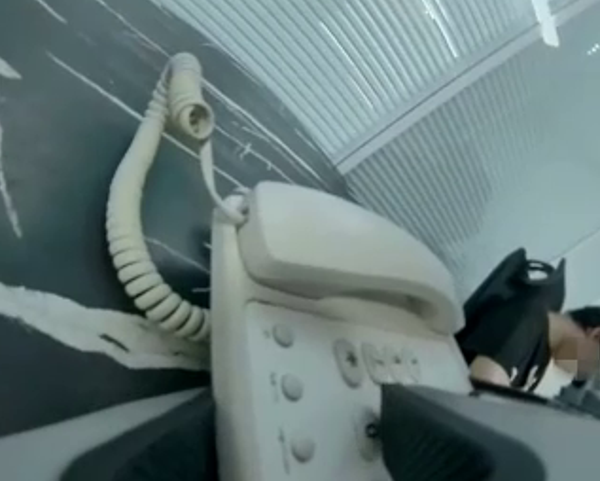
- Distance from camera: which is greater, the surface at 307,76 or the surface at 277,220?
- the surface at 307,76
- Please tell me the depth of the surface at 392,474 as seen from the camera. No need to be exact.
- 8 centimetres
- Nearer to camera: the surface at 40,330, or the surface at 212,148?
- the surface at 40,330
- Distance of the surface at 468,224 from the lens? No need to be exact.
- 94 centimetres
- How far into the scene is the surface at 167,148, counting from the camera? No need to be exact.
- 18 centimetres
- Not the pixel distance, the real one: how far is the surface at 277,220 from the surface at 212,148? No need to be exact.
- 16 centimetres
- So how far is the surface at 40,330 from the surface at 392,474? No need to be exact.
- 13 centimetres
